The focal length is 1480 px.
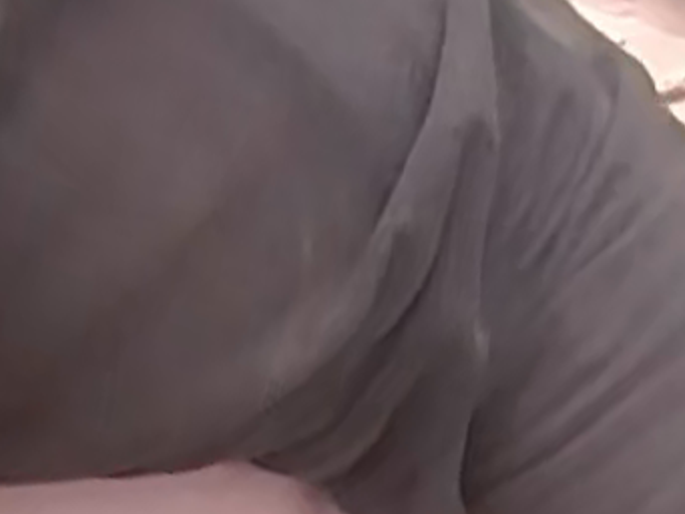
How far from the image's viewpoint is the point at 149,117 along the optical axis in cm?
20.3

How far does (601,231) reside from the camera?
24.5 cm

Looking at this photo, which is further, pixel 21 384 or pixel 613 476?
pixel 613 476

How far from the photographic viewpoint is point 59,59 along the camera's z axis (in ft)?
0.64

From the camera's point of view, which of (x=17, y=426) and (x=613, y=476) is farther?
(x=613, y=476)

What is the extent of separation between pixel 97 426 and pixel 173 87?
1.86 inches

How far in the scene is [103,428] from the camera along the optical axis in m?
0.21

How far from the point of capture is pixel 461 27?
235 millimetres

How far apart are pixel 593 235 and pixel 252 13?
0.227ft

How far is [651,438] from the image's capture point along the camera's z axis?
0.24m

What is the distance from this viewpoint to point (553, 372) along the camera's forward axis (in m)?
0.24

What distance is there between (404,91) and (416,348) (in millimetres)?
39

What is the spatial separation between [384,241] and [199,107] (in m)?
0.03

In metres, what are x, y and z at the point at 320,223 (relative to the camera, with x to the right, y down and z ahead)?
(-0.003, -0.005, 0.215)

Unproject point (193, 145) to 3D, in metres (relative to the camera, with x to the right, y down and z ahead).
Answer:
(-0.020, -0.015, 0.205)

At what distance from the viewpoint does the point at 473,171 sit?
0.22 metres

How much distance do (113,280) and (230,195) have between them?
20 mm

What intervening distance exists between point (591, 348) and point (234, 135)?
0.238ft

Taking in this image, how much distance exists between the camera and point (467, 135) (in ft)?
0.74

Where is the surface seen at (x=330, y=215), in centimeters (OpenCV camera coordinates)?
(-0.2, -0.6, 21.7)

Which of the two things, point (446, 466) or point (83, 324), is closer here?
point (83, 324)
